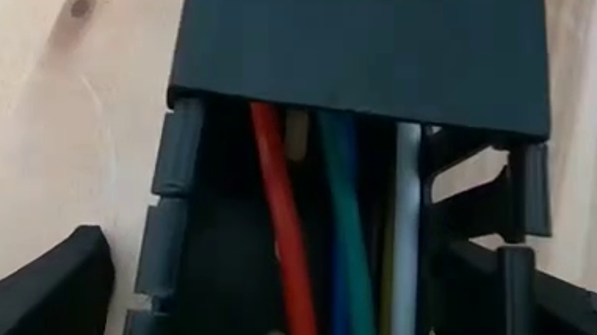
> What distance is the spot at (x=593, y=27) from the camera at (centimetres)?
13.8 centimetres
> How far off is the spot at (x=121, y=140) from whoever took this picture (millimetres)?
109 millimetres
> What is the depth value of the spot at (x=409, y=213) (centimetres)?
9.9 centimetres
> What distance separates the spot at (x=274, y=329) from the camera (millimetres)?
100 millimetres
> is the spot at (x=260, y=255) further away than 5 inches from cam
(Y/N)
N
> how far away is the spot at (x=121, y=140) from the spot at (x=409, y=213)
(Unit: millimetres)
62 millimetres
